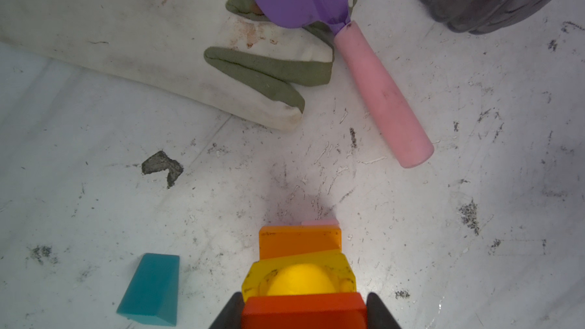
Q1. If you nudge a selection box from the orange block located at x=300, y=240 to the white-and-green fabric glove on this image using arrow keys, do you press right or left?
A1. left

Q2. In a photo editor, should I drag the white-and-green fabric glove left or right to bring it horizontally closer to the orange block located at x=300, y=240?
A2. right

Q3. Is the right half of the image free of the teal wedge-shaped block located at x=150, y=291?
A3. yes

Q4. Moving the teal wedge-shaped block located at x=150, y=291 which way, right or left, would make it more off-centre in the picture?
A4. left

